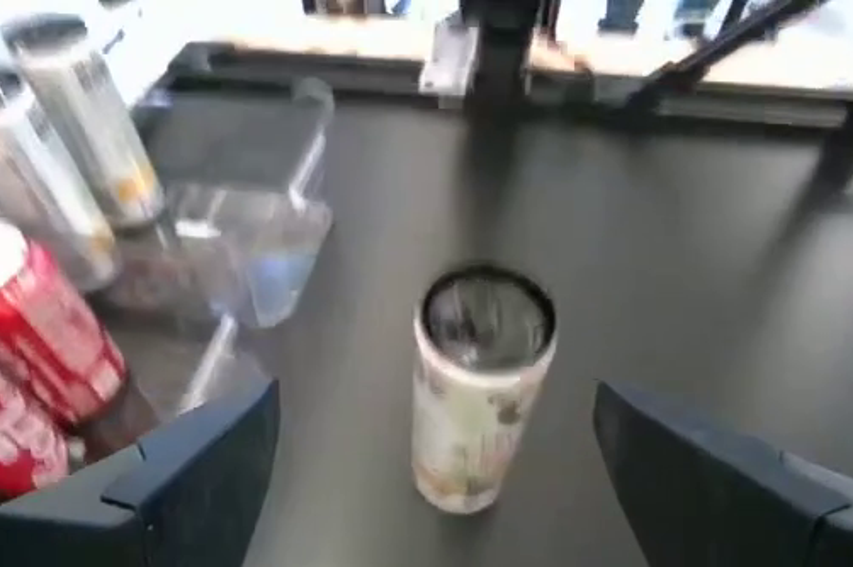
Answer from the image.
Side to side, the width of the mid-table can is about 54 millimeters.
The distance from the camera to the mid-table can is 211 millimeters.
